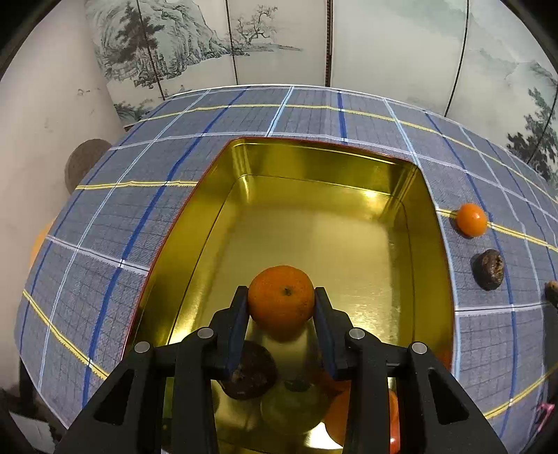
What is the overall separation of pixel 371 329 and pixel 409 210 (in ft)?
0.367

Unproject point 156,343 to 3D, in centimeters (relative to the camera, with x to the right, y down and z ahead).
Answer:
(-8.2, 7.1, 11.3)

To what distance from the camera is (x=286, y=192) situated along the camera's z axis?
0.201 m

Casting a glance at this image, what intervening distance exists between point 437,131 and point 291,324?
433 mm

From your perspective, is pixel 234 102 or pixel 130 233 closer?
pixel 130 233

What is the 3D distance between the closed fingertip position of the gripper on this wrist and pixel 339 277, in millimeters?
51

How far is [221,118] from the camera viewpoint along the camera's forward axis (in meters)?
0.312

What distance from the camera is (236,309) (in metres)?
0.093

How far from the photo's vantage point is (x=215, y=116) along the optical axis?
1.043ft

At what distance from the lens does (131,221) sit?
198 mm

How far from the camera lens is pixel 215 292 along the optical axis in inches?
5.95

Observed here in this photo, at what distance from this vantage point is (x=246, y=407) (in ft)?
0.346

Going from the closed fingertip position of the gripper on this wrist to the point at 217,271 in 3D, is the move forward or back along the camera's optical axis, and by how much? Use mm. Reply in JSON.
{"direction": "forward", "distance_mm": 29}

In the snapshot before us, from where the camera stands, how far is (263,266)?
162mm

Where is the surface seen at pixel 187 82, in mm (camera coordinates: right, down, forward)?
(-495, -830, 857)

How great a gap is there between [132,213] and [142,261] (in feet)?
0.236

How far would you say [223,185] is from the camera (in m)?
0.183

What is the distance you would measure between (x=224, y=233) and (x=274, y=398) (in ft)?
0.436

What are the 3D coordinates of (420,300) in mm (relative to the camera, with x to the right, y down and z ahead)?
(103, 47, 127)

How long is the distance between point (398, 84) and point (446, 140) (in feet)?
1.559

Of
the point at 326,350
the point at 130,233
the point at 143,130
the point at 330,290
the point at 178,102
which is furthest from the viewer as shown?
the point at 178,102

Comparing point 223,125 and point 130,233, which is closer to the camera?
point 130,233

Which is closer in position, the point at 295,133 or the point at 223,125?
the point at 295,133

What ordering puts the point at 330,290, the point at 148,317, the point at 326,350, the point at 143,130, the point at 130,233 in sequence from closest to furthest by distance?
1. the point at 326,350
2. the point at 148,317
3. the point at 330,290
4. the point at 130,233
5. the point at 143,130

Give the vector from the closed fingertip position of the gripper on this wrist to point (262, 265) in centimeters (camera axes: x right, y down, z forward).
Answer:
(-1.2, -1.3, 3.2)

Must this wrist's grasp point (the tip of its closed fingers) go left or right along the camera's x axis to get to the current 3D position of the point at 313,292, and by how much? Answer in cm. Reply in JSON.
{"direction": "right", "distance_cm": 1.8}

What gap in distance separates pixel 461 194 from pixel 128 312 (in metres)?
0.391
